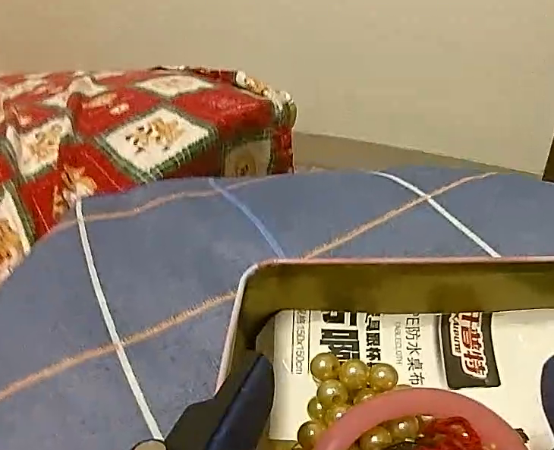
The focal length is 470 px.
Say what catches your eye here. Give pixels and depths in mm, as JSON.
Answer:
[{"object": "tin", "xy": [468, 275], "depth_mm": 167}]

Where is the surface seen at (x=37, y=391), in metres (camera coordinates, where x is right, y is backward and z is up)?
(-0.108, -0.174, -0.068)

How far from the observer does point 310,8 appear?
47.84 inches

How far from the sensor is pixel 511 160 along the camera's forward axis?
1236 mm

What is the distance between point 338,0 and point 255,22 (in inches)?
10.38

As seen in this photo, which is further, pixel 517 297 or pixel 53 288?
pixel 53 288

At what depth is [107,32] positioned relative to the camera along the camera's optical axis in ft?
4.941

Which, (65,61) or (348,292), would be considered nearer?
(348,292)

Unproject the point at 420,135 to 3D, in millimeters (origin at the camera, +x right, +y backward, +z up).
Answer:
(412, -1307, 266)

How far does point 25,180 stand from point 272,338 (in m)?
0.240

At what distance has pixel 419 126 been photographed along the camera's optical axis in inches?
50.81

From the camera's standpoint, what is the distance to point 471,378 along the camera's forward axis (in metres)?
0.168

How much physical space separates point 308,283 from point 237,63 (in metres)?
1.336

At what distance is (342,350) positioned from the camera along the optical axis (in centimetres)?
18.2

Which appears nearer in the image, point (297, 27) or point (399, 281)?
point (399, 281)

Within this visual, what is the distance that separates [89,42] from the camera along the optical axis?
1.563 metres

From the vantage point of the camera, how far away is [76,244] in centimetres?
24.0

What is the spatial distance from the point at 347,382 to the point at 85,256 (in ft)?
0.506
